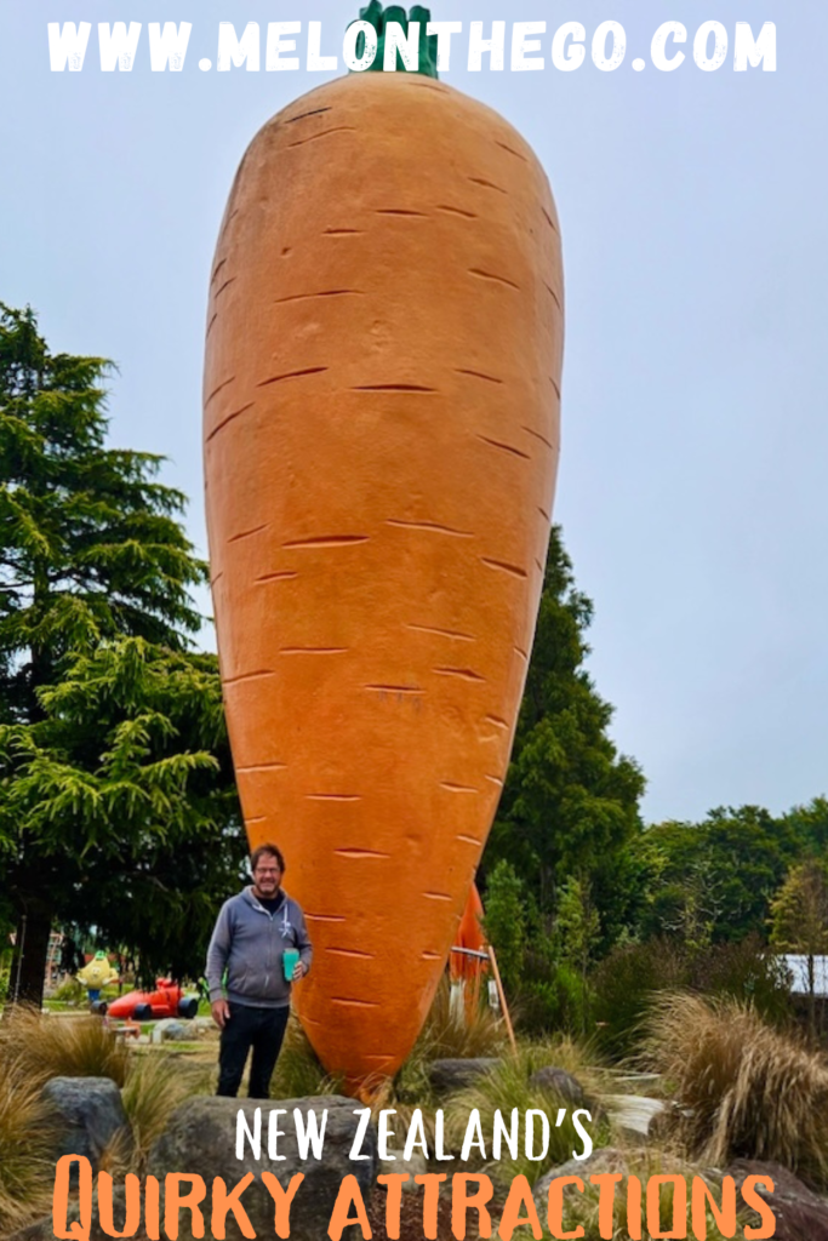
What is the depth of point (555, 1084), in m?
4.67
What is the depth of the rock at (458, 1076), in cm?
503.5
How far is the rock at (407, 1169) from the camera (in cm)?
400.8
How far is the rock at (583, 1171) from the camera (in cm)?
350.0
